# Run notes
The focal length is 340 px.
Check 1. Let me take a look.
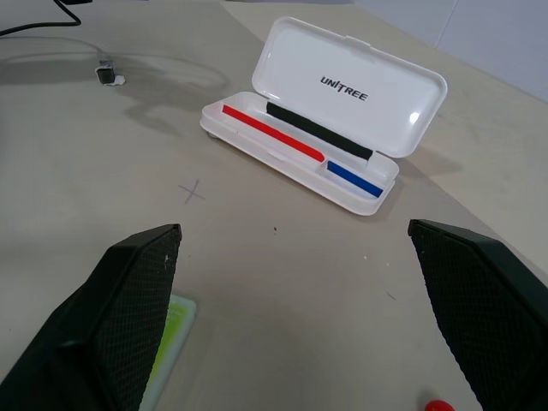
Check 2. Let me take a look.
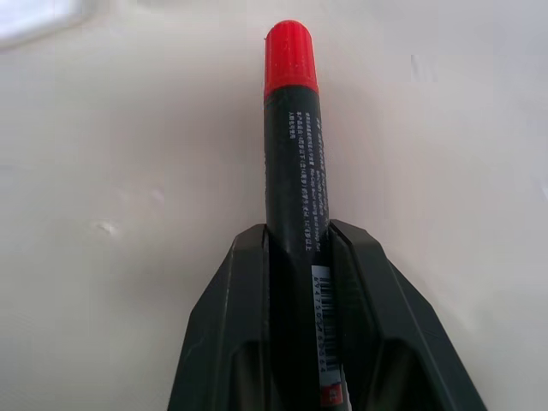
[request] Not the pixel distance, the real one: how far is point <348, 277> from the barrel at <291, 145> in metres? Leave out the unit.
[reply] 0.039
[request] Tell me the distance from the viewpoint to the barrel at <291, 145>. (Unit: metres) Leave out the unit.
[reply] 0.091
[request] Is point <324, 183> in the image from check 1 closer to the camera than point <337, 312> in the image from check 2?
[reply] No.
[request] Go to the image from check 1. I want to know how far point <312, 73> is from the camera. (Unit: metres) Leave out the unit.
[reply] 0.353
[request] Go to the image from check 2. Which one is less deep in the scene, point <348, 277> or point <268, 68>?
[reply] point <348, 277>
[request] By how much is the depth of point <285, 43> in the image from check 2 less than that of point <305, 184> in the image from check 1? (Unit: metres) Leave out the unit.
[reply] 0.197
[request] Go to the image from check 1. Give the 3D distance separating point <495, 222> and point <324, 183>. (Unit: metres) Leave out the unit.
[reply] 0.172
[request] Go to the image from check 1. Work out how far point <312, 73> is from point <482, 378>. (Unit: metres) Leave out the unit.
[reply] 0.334
